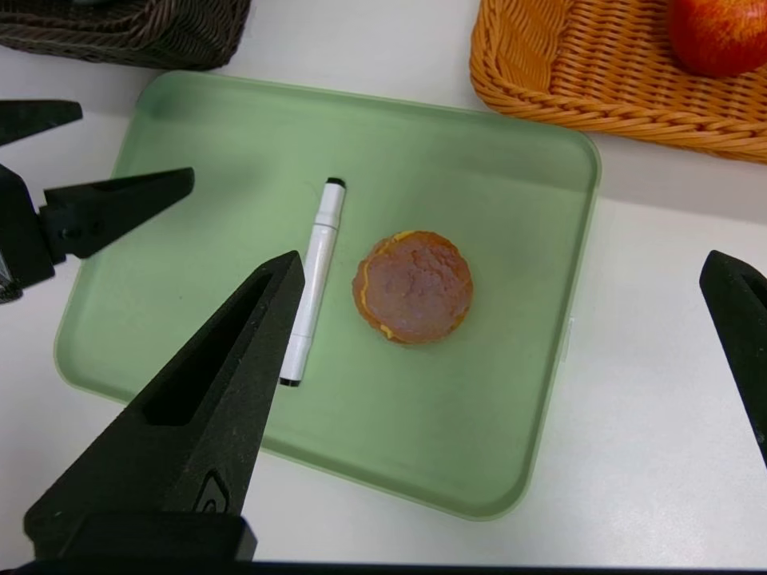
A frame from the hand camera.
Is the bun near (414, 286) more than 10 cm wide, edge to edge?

No

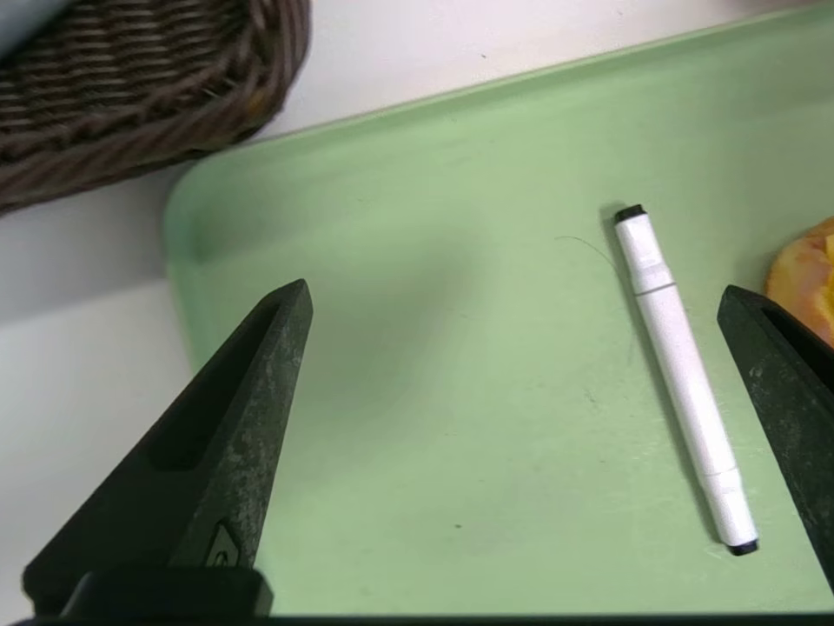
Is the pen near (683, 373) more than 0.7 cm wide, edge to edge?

Yes

